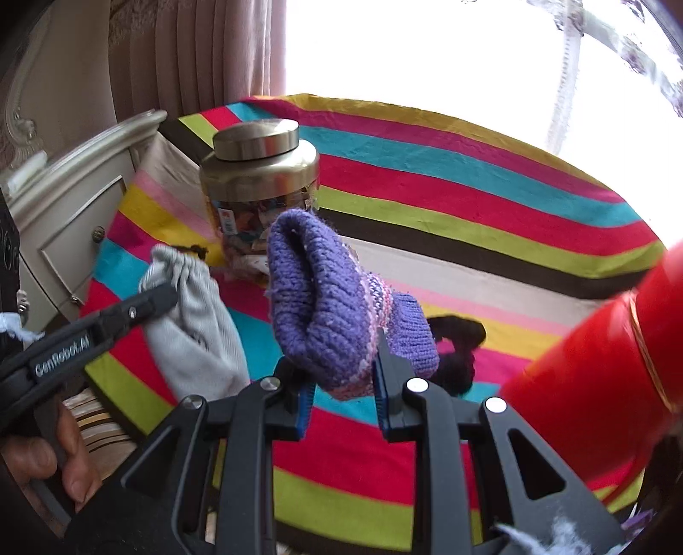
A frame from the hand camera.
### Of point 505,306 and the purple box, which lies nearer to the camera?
I can't find the purple box in this picture.

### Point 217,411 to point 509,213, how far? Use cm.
45.8 centimetres

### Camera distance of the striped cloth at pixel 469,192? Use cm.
39.2 centimetres

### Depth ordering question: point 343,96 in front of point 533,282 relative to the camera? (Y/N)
N

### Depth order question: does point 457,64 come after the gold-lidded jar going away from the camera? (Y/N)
Y

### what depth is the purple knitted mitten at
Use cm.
7.7 centimetres

